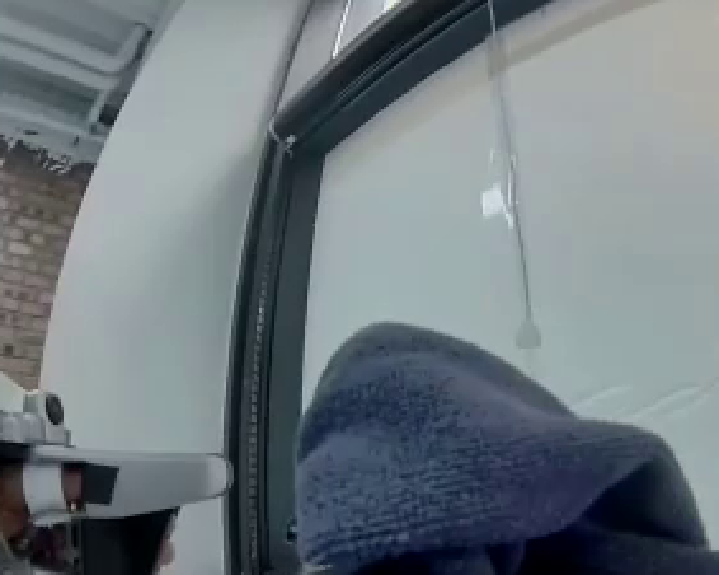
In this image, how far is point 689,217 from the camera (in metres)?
0.235

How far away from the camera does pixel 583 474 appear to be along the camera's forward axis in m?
0.059

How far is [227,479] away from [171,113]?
70.6cm

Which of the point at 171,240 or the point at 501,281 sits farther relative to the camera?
the point at 171,240

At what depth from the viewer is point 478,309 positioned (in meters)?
0.375

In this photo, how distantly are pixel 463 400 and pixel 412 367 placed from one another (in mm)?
16

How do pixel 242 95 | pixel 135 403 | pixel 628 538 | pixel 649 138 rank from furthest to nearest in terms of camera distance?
pixel 242 95 > pixel 135 403 > pixel 649 138 > pixel 628 538

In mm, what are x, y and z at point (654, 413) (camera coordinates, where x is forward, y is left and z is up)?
(213, -211, -86)

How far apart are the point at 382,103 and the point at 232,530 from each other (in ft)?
2.307

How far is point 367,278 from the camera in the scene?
21.35 inches

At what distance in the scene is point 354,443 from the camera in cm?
8.0

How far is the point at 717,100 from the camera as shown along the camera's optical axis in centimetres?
23.6

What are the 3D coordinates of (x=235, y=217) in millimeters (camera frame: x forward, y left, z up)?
(728, 228, 129)

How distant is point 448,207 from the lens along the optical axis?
1.498 feet

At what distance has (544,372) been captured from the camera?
296mm

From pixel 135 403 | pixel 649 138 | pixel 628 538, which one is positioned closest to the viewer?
pixel 628 538

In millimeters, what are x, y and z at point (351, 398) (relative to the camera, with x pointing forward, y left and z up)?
(89, 2, -26)

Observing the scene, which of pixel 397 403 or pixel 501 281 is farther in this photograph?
pixel 501 281

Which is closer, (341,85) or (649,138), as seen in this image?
(649,138)

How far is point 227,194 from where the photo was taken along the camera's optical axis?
733 mm

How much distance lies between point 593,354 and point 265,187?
640 mm

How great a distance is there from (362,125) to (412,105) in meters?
0.125

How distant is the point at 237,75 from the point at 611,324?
869 mm
